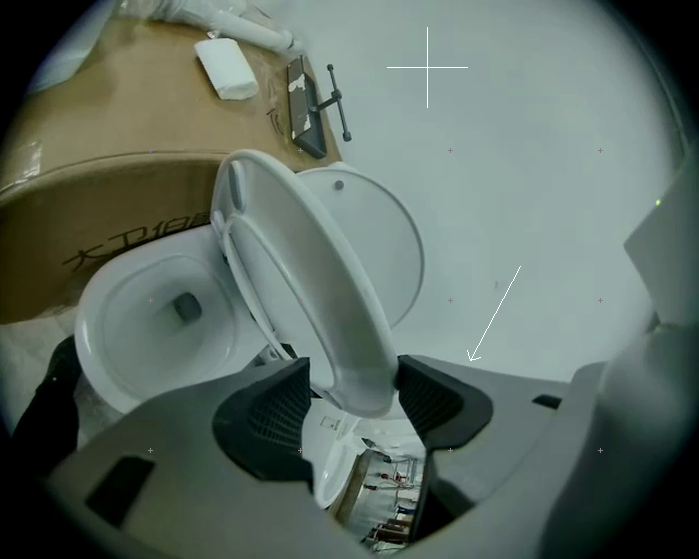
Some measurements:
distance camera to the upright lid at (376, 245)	27.1 cm
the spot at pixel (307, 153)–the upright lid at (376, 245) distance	24.4 cm
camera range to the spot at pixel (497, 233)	36.2 cm
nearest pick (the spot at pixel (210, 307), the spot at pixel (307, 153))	the spot at pixel (307, 153)
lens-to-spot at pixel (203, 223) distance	28.7 cm
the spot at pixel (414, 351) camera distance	60.4 cm
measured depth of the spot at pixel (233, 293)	36.4 cm
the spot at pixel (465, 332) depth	50.8 cm
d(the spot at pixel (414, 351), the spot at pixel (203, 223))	78.2 cm
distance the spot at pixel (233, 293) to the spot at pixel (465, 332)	74.0 cm
